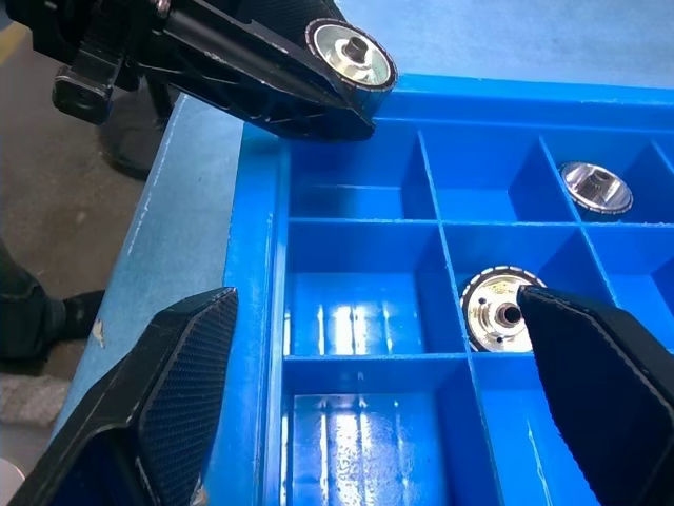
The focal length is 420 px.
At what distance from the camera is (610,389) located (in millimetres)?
70

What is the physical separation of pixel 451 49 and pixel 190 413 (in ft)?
1.17

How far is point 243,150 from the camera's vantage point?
0.14 m

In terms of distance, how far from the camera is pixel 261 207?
0.428 feet

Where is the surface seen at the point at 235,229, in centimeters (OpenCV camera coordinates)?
(-2.9, -0.7, 12.5)

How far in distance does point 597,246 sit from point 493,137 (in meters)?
0.06

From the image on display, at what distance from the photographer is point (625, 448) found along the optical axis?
0.07 meters

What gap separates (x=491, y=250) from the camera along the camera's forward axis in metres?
0.18

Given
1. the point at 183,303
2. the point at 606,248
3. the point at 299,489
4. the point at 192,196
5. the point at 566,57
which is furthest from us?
the point at 566,57

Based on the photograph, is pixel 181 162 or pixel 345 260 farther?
pixel 181 162

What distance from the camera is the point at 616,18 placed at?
396 mm

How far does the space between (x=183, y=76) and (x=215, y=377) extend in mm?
81

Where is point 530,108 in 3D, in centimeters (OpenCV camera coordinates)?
(8.3, -6.0, 17.3)

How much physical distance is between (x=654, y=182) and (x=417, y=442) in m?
0.16

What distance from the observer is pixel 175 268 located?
0.644ft

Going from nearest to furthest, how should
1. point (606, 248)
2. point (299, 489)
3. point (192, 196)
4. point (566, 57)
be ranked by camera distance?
point (299, 489)
point (606, 248)
point (192, 196)
point (566, 57)

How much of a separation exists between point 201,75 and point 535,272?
15.7 cm

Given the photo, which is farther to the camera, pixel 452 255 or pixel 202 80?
pixel 452 255

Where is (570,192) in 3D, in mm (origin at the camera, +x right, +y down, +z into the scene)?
(105, -27, 182)

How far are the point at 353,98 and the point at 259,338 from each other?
0.08 metres

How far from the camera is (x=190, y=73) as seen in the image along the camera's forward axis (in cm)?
11.3

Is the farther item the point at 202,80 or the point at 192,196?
the point at 192,196

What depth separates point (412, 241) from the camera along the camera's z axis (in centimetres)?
17.1
